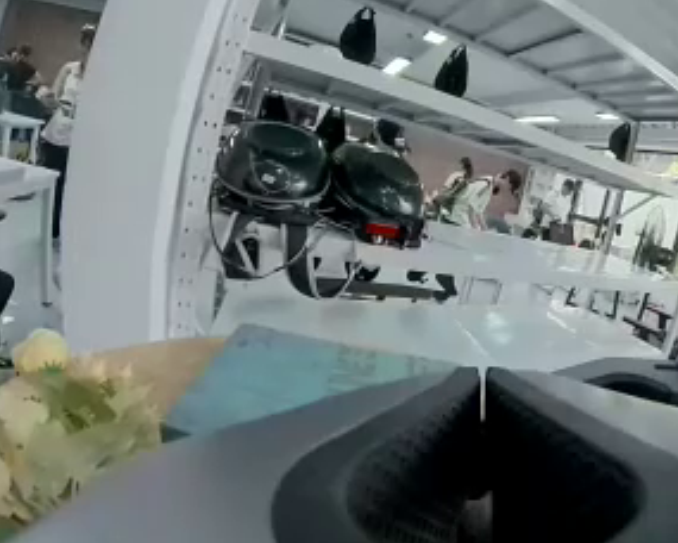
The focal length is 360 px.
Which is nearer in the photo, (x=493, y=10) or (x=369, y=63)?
(x=493, y=10)

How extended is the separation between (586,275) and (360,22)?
129.1cm

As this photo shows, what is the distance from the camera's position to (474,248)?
1.144 metres

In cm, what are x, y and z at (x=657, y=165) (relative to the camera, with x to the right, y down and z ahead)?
(485.3, -149.3, 390.5)

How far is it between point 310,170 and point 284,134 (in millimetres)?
125

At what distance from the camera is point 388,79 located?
777 mm

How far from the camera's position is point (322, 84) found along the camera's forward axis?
1.090 meters

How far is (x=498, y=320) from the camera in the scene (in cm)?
159.8

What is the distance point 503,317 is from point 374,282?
647mm

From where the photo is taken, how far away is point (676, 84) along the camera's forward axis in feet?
2.667

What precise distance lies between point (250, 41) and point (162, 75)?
20.8 centimetres

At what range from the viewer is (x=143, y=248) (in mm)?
756

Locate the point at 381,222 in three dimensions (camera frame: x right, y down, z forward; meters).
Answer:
(0.103, -0.119, 0.894)

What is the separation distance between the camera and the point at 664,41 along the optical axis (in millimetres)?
1673

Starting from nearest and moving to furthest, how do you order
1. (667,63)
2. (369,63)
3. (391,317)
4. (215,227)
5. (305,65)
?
(305,65)
(215,227)
(369,63)
(391,317)
(667,63)

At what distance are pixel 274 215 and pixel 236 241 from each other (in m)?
0.109

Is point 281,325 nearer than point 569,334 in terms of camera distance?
Yes

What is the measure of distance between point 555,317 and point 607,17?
2.415 metres

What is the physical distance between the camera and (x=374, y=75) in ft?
2.526

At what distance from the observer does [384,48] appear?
13.451ft

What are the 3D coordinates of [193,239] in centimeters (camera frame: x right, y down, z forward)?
(-33.4, -6.5, 86.4)

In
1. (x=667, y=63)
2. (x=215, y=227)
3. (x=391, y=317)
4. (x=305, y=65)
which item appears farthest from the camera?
(x=667, y=63)

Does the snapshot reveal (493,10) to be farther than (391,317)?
No
